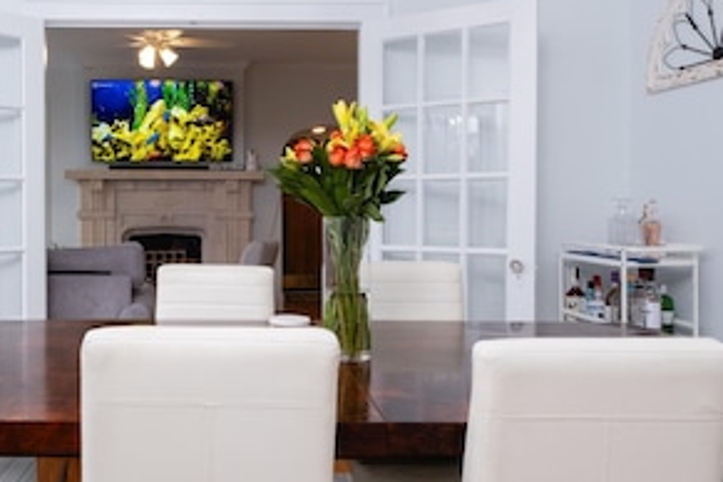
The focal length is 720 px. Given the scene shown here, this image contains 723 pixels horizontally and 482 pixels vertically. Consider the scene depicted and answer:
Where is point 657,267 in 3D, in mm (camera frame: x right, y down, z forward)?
(1204, 97, 3298)

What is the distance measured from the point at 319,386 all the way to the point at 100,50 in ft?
20.3

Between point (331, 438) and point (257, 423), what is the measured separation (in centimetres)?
12

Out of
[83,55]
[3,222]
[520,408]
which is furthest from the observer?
[83,55]

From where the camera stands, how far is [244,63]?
23.7 feet

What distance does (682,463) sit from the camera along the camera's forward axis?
3.94 feet

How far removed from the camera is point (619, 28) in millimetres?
3708

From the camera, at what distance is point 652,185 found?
11.8ft

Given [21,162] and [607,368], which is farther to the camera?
[21,162]

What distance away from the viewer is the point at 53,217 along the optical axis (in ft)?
22.5

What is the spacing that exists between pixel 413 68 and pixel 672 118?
1.15 metres

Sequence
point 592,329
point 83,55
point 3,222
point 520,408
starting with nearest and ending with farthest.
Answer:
point 520,408, point 592,329, point 3,222, point 83,55

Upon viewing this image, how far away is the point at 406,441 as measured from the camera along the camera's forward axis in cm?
131

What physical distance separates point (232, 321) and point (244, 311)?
0.11m

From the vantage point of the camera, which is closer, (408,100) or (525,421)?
(525,421)

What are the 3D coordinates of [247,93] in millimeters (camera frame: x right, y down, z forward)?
(-1224, -1555, 7381)

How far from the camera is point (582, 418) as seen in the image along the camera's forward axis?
1148 mm

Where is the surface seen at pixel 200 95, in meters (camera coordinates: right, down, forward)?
(-1.65, -1.47, 7.04)

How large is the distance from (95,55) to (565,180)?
4845 mm

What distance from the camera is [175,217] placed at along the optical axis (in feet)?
22.9

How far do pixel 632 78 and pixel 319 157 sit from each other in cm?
255

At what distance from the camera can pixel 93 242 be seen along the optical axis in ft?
22.1
